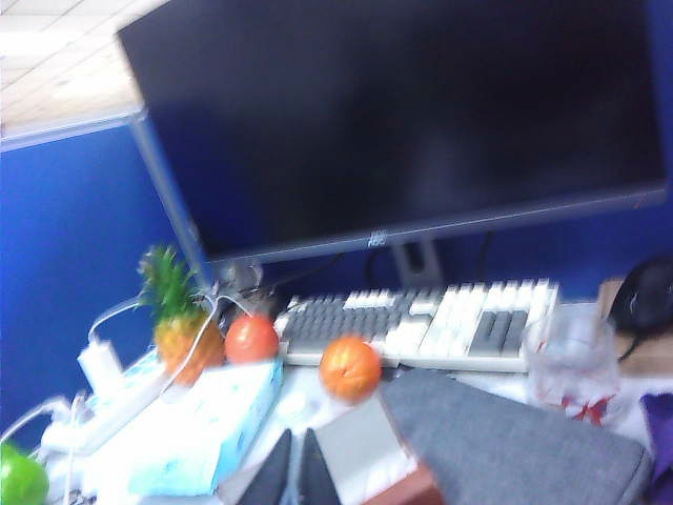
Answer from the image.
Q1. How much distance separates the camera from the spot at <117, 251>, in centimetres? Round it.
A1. It's roughly 89cm from the lens.

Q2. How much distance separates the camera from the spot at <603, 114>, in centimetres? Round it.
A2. It's roughly 44cm from the lens.

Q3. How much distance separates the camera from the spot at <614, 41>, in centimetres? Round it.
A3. It's roughly 41cm from the lens.

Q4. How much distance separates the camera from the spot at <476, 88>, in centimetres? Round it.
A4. It's roughly 48cm from the lens.

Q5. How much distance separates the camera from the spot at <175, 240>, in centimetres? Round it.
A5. It's roughly 100cm from the lens.

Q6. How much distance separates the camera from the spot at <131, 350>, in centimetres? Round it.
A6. It's roughly 89cm from the lens.

